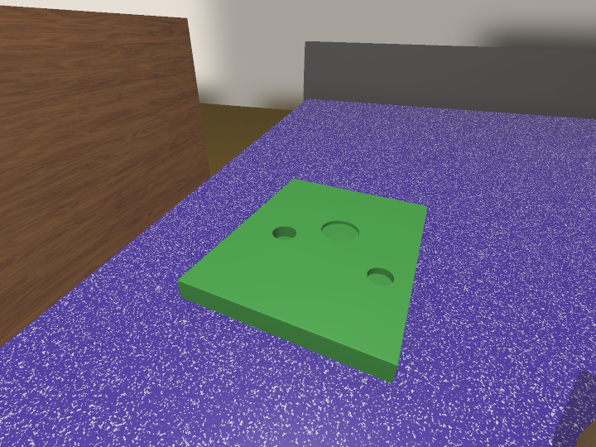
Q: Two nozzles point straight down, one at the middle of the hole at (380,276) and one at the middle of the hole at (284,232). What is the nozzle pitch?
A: 9 cm
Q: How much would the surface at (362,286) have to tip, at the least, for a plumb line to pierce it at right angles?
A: 0 deg
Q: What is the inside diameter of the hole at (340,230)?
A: 3 cm
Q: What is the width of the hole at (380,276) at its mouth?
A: 2 cm
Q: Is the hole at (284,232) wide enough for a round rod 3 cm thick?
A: No
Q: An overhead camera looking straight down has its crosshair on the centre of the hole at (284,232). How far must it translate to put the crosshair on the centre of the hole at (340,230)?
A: 5 cm
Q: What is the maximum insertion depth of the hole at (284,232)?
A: 1 cm
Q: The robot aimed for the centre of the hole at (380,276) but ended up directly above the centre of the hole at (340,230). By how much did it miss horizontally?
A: 6 cm
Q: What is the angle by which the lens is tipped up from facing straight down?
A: 57 deg
